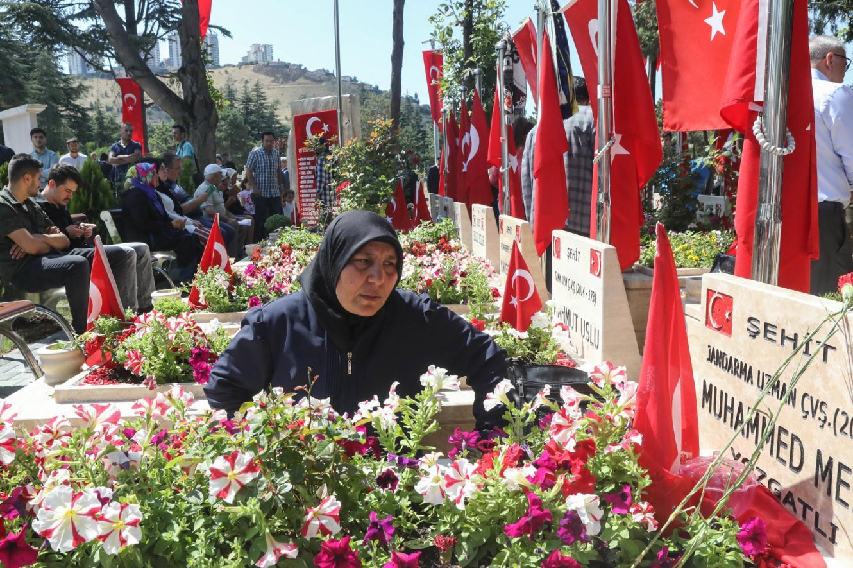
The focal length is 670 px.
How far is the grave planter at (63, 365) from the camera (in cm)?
390.0
